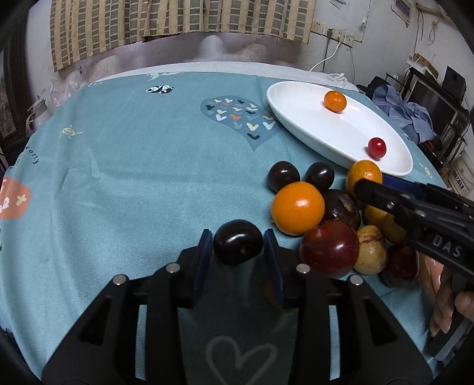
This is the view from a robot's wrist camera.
Going from the dark plum at column 238, row 242 to the red plum at column 329, row 248, what are the camera-frame left/right, up/down and forward/back distances?
1) left: 5.3 cm, down: 0.3 cm and back: 1.2 cm
2) right: 5.3 cm, down: 0.3 cm and back: 1.2 cm
2) right: 5.3 cm, down: 0.3 cm and back: 1.2 cm

Quick check: is the dark plum at column 238, row 242 too wide for fingers that open to 6.7 cm?
1) No
2) Yes
1) No

